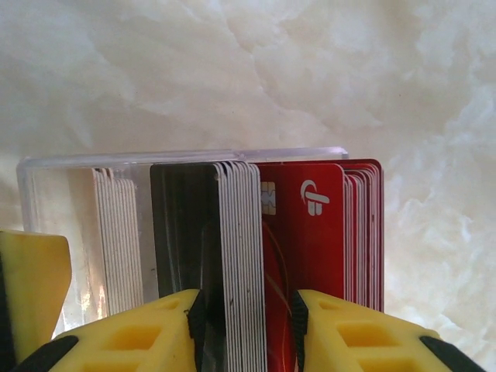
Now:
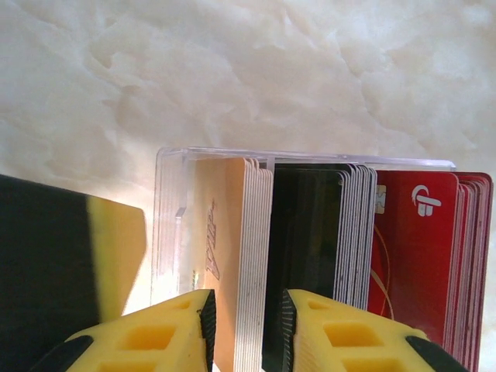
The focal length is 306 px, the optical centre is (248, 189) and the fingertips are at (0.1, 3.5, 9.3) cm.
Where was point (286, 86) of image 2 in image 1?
[165, 65]
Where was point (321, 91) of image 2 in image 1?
[208, 70]
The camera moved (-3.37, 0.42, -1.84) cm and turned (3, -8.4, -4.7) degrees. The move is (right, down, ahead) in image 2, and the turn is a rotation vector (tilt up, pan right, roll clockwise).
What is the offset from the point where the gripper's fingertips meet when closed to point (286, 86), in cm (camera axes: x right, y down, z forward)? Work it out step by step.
In image 1: (165, 65)
Lens distortion: small
With the camera's turn undone = (165, 65) rotated by (-3, 8.4, 4.7) degrees = (222, 82)
Parallax in x = 222 − 286 = -64 px
Pixels from centre = 222 − 248 = -26 px
Depth = (focal length × move right − pixels from centre × move ahead) / parallax = (306 × (-3.37) − (-26) × (-1.84)) / (-64) = (-1031.22 − 47.84) / (-64) = -1079.06 / (-64) = 16.9 cm
Right of the camera = (x − centre x) × depth / focal length = (286 − 248) × 16.9 / 306 = 2.1 cm
Down from the camera = (y − centre y) × depth / focal length = (86 − 189) × 16.9 / 306 = -5.7 cm
Offset = (right, down, depth) − fingertips = (2.1, -5.7, 16.9) − (0.1, 3.5, 9.3) = (2.0, -9.2, 7.6) cm
Between the fingers? no
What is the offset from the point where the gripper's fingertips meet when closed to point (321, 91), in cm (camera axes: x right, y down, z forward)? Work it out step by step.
In image 1: (208, 70)
Lens distortion: small
With the camera's turn undone = (208, 70) rotated by (-3, 8.4, 4.7) degrees = (262, 88)
Parallax in x = 262 − 321 = -59 px
Pixels from centre = 262 − 248 = 14 px
Depth = (focal length × move right − pixels from centre × move ahead) / parallax = (306 × (-3.37) − 14 × (-1.84)) / (-59) = (-1031.22 − (-25.76)) / (-59) = -1005.46 / (-59) = 17.0 cm
Right of the camera = (x − centre x) × depth / focal length = (321 − 248) × 17.0 / 306 = 4.1 cm
Down from the camera = (y − centre y) × depth / focal length = (91 − 189) × 17.0 / 306 = -5.4 cm
Offset = (right, down, depth) − fingertips = (4.1, -5.4, 17.0) − (0.1, 3.5, 9.3) = (4.0, -8.9, 7.7) cm
Between the fingers? no
